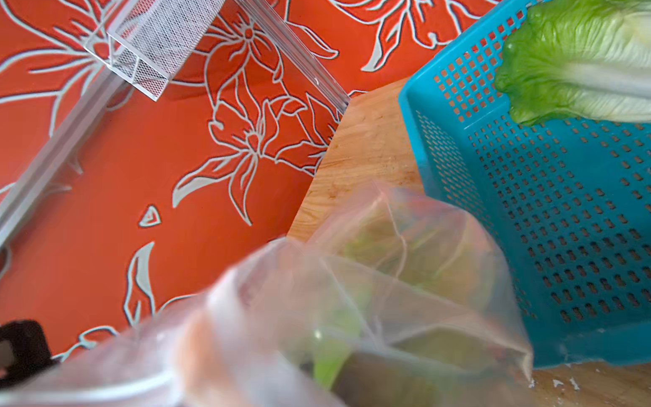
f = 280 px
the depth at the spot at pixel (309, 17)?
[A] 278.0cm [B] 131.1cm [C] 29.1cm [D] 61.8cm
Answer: [D]
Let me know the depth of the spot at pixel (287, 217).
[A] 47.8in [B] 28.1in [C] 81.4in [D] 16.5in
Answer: [B]
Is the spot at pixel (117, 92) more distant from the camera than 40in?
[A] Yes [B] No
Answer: [B]
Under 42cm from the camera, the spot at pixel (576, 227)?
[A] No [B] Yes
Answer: [B]
